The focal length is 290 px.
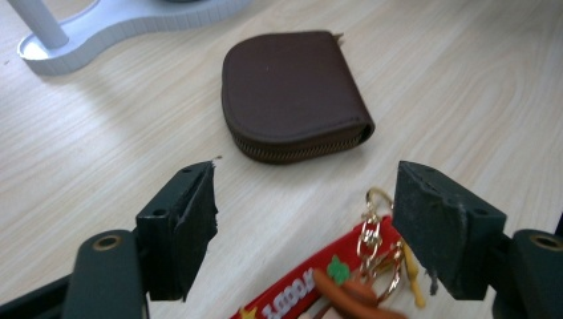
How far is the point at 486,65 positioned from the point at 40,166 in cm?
33.5

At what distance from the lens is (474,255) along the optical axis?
0.064m

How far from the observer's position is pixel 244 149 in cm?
17.4

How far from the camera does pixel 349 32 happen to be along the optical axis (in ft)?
0.880

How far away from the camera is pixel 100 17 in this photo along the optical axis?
264mm

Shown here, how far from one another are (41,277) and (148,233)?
12.2 cm

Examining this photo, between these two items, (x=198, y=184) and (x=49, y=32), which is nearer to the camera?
(x=198, y=184)

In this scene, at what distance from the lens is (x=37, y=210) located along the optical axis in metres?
0.162

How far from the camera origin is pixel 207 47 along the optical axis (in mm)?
257

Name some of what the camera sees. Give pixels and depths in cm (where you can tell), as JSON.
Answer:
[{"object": "red keychain", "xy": [332, 282]}, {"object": "brown zip pouch", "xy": [288, 93], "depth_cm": 18.3}]

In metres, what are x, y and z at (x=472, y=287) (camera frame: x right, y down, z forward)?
(0.044, 0.030, 0.066)

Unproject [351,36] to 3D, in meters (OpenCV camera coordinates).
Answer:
(0.064, -0.113, 0.264)

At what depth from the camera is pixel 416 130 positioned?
19.3 cm

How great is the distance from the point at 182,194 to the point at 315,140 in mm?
101

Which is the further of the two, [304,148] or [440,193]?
[304,148]

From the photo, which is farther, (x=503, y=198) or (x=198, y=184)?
(x=503, y=198)

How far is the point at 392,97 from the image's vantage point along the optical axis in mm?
213

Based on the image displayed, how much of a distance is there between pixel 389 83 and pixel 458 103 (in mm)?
51
